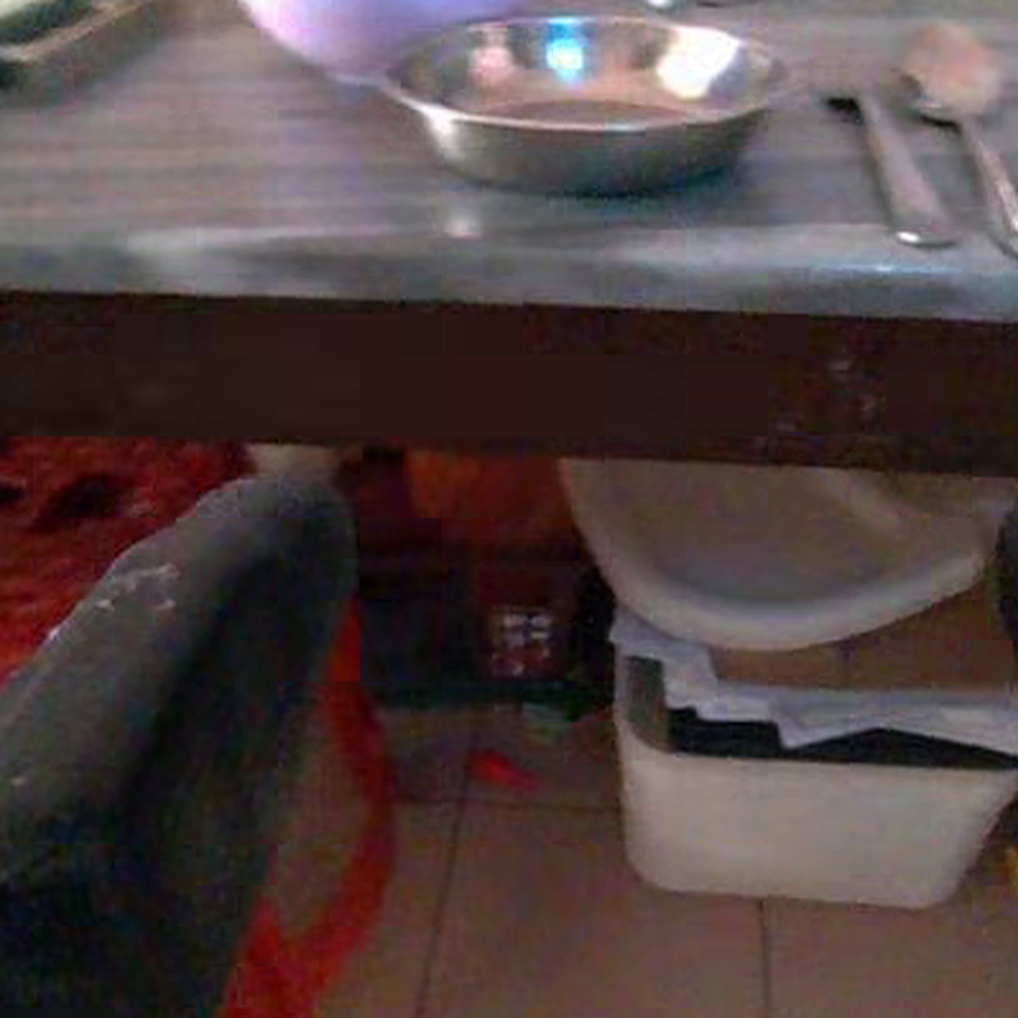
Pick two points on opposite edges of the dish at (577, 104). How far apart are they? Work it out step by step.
Physical size ≈ 12.1 cm
Endpoints: (391, 98), (763, 111)
Size in the image = √((763 - 391)² + (111 - 98)²) = 372 px
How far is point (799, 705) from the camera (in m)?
0.769
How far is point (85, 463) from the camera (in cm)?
59.8
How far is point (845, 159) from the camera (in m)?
0.361
